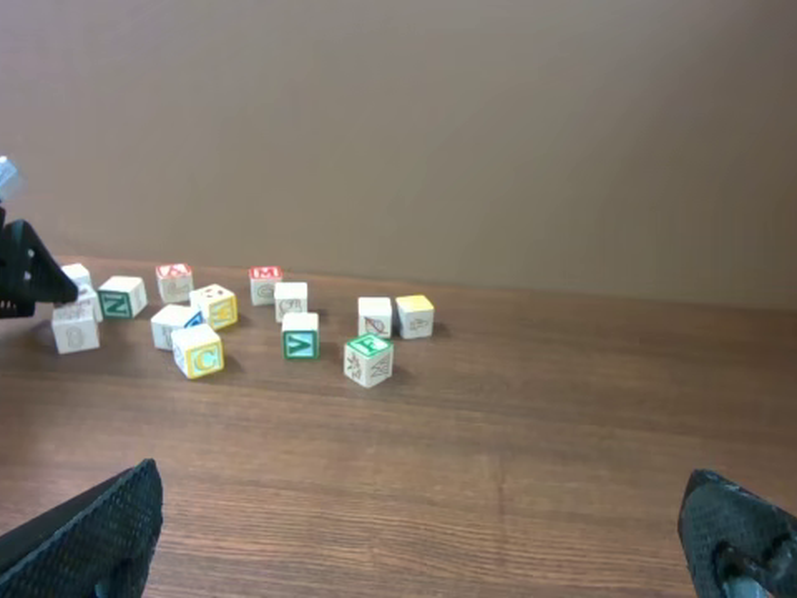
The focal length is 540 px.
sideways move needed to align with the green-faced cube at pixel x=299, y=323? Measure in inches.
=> Left by 4.3 inches
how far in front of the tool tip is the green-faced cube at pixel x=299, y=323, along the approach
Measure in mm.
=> About 346 millimetres
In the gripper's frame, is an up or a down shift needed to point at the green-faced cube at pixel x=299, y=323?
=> Down
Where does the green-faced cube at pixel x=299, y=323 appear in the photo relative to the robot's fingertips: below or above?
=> Above
